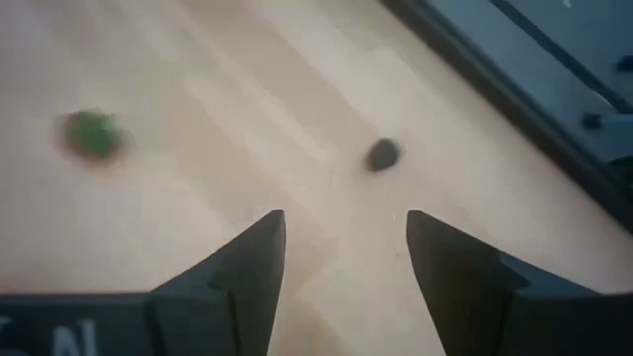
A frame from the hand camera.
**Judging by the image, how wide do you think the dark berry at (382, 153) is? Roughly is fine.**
3 centimeters

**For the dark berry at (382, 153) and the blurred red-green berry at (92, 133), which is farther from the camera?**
the dark berry

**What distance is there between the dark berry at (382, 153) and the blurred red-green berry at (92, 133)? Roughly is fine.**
21 centimeters

